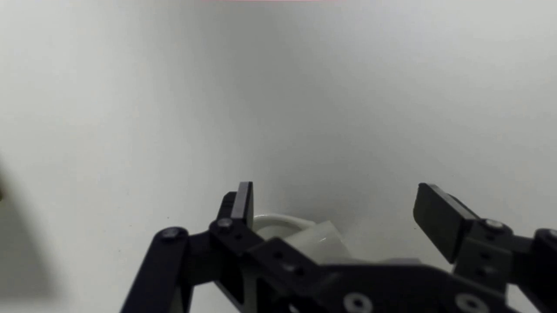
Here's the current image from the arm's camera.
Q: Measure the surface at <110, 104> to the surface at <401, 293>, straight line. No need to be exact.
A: 12 in
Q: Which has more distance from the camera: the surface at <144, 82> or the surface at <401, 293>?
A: The surface at <144, 82>
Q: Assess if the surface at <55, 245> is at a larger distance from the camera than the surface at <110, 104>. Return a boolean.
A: True
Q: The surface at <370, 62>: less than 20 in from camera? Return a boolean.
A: True
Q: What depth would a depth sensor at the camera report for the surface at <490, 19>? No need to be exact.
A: 10 in
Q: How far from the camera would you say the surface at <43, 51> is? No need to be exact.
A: 11 in
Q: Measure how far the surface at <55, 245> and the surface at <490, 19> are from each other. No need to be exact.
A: 19 in
